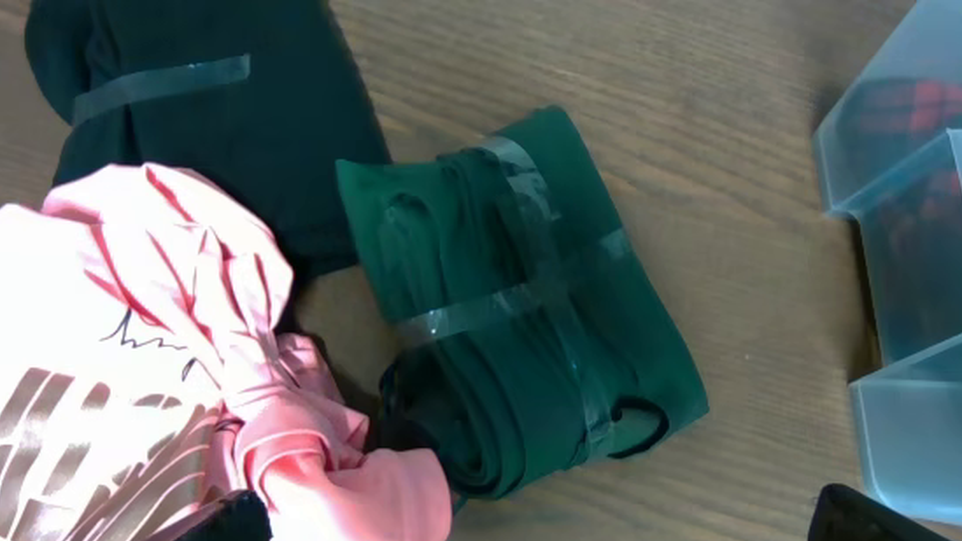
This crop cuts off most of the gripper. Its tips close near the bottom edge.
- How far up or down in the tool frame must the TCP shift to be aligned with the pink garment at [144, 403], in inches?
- 2.2 inches down
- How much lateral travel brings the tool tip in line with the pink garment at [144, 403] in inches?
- 5.9 inches left
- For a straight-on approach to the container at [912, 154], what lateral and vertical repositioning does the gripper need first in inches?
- 7.0 inches right, 1.0 inches up
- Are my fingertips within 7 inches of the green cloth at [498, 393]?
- yes
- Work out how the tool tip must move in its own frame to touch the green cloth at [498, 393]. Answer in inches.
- 0.4 inches left, 2.3 inches down, 4.9 inches forward
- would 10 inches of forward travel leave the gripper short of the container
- no
